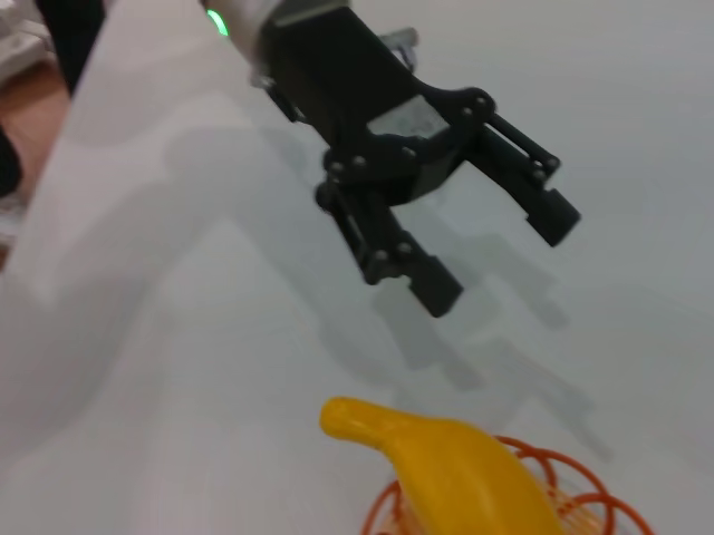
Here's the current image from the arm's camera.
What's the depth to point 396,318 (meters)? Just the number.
0.382
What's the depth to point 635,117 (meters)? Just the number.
0.508
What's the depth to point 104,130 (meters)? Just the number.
0.490
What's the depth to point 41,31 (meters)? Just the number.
1.735
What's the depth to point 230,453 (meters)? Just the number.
0.327
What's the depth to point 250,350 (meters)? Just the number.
0.366
